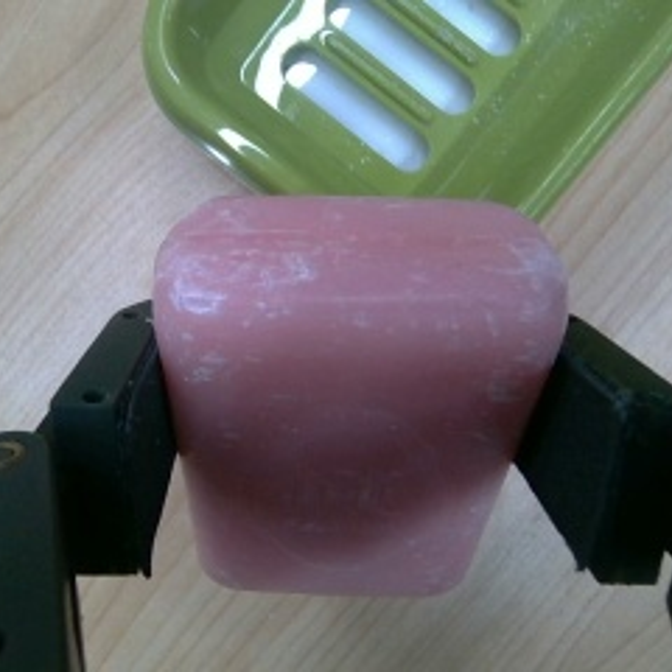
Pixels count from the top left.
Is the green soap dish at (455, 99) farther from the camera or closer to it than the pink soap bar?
Farther.
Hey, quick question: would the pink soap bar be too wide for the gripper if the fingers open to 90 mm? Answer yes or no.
No.
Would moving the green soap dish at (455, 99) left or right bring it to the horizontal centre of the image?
Left.
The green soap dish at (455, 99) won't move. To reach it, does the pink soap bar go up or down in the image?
Up.
